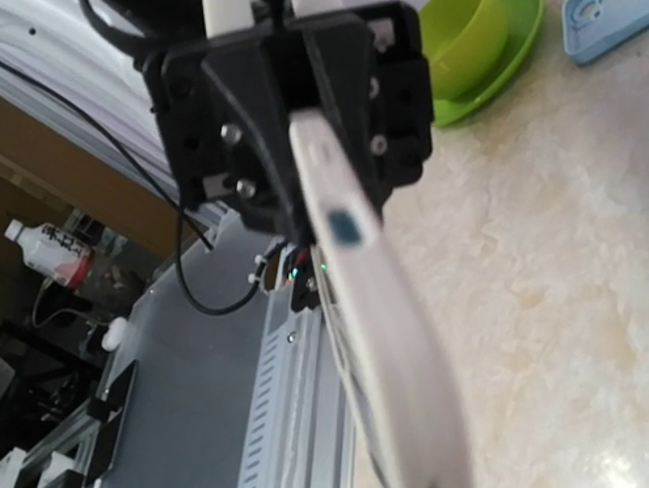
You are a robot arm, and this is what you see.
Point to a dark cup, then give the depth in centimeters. This image doesn't seem to have a dark cup in it.
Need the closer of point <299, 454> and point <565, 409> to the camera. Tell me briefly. Point <565, 409>, by the look of it.
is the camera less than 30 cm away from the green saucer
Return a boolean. False
